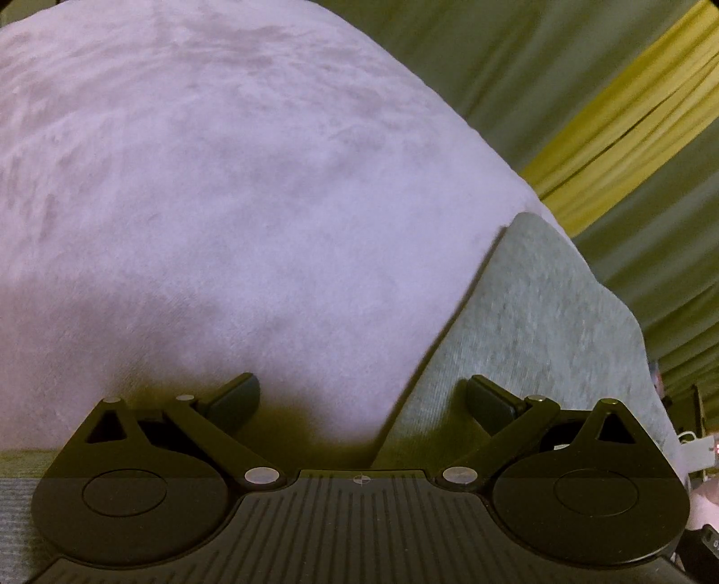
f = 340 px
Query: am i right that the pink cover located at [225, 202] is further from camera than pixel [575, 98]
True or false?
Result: False.
